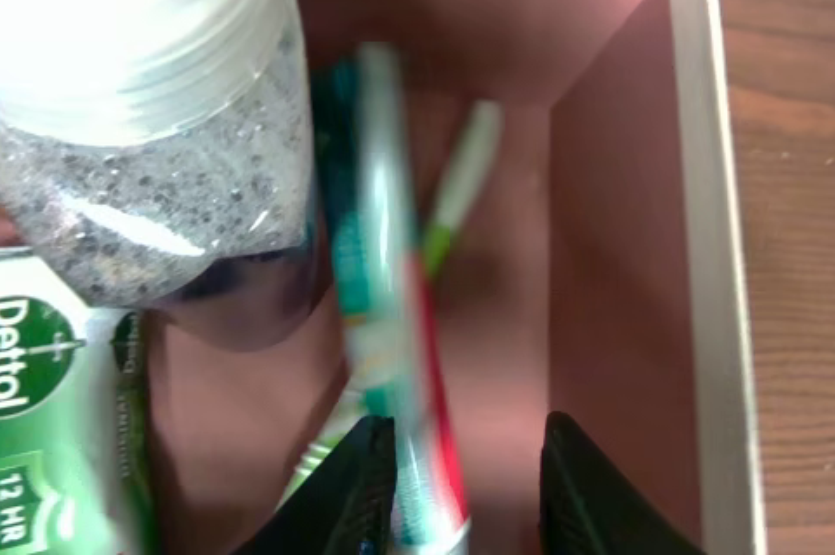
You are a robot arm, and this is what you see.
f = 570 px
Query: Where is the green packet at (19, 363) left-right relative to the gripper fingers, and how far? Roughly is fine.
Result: Left: 10 cm
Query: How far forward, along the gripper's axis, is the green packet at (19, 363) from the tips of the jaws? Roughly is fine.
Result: 3 cm
